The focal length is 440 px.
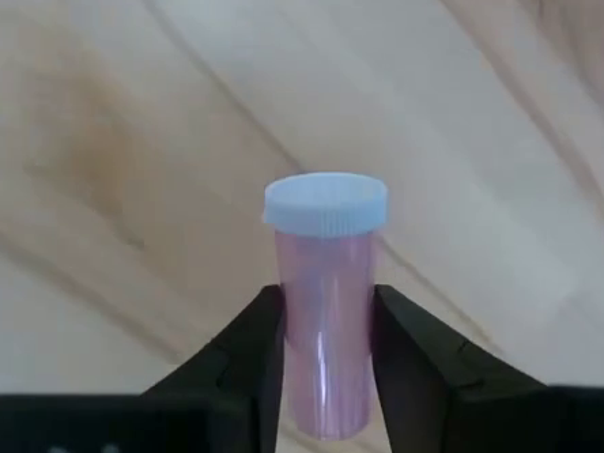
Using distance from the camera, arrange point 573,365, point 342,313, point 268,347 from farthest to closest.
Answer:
point 573,365
point 342,313
point 268,347

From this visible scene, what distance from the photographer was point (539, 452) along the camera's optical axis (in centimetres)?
4.6

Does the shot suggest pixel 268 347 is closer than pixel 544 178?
Yes

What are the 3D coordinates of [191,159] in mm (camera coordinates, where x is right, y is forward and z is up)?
(-31, 123, 19)

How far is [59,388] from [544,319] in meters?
0.167

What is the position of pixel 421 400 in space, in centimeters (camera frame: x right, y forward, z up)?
(2.0, 7.4, -2.9)

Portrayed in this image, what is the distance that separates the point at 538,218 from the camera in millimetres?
152

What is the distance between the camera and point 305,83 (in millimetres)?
124

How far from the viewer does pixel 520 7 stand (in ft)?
0.432

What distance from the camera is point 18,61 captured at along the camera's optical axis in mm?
107

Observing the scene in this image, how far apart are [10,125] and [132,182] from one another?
3.3cm

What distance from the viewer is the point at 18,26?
0.344ft

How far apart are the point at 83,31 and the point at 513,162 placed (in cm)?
13.0

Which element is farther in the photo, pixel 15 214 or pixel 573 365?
pixel 573 365

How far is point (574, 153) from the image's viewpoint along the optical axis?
0.149m

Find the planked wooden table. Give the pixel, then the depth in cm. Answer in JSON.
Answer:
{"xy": [44, 147], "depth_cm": 11.3}

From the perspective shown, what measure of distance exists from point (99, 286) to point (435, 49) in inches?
4.68

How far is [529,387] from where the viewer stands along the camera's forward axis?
0.062 m
